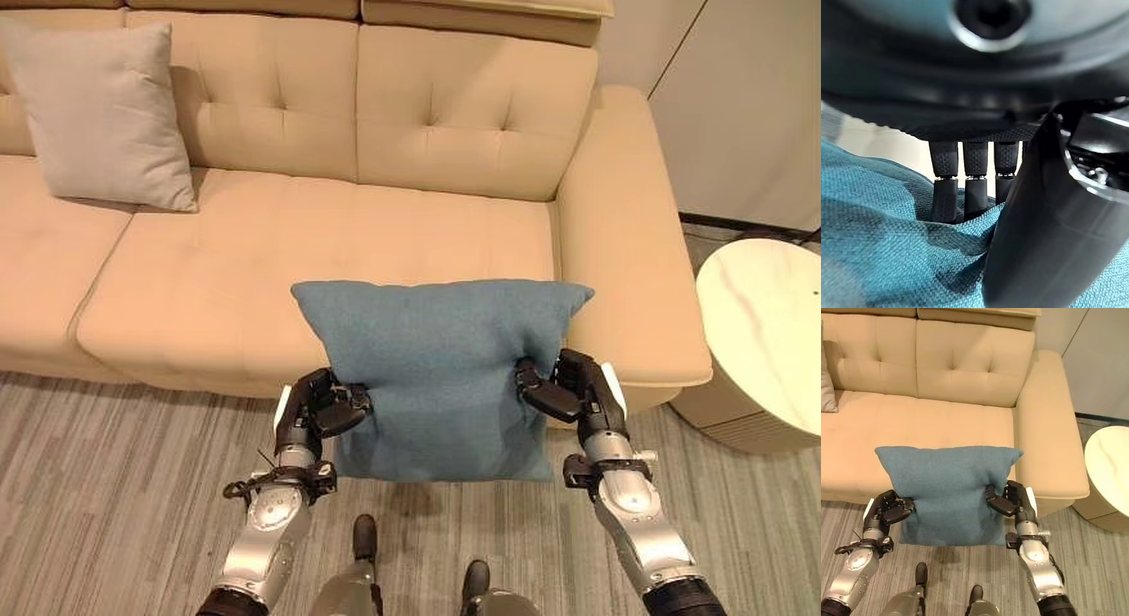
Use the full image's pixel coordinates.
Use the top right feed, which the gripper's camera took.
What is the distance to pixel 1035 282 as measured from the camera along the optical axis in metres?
0.071

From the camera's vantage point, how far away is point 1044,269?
0.067 m

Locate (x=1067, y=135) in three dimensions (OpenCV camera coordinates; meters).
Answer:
(0.031, -0.006, 0.062)

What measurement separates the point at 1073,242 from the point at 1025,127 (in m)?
0.048

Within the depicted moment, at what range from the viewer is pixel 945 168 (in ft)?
0.412

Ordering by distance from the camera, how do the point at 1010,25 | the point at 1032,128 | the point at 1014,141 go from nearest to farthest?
the point at 1010,25 → the point at 1032,128 → the point at 1014,141

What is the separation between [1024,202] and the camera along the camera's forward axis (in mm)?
69

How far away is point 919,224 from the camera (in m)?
0.089

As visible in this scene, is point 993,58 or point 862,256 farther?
point 862,256

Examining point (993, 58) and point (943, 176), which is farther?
point (943, 176)

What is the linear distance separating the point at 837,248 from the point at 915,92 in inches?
3.25

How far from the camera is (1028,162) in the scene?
70 millimetres

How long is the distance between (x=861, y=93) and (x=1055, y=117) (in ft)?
0.202

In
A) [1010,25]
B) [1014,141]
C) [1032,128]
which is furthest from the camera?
[1014,141]

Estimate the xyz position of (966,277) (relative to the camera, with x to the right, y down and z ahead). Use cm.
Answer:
(-0.4, 5.5, 8.6)

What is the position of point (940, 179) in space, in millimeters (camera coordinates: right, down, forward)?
(-22, 17, 128)

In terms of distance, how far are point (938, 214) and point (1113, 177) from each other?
0.092m

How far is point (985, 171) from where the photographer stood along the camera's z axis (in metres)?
0.137

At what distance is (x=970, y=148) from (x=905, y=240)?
0.065 meters

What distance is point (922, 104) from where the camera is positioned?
2.59 inches

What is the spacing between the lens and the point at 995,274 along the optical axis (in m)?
0.082

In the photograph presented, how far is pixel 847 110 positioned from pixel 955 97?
0.130 ft

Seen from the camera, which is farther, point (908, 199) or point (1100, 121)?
point (908, 199)
